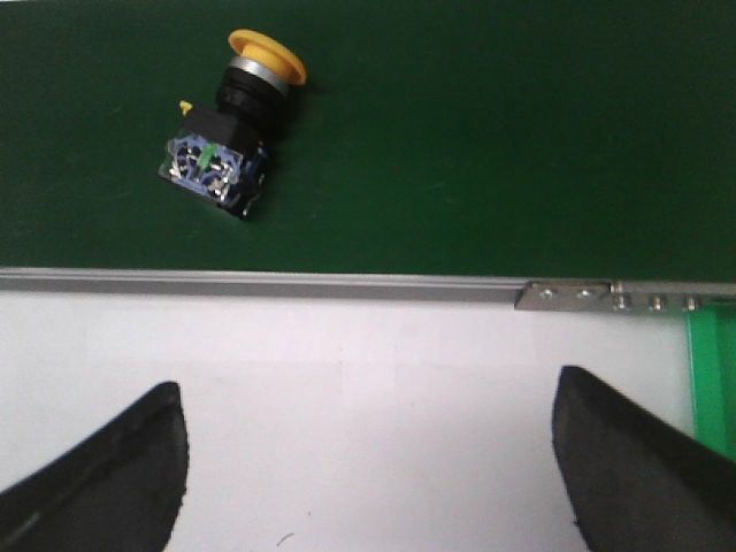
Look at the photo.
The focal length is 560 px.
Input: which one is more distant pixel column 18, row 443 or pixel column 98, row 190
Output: Pixel column 18, row 443.
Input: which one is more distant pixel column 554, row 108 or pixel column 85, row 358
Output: Pixel column 85, row 358.
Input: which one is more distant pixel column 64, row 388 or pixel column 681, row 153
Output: Pixel column 64, row 388.
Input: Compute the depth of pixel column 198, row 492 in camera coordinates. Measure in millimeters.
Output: 316 mm.
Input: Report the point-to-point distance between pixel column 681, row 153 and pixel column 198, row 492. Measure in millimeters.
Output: 299 mm.
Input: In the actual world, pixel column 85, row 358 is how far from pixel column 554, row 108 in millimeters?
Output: 297 mm.
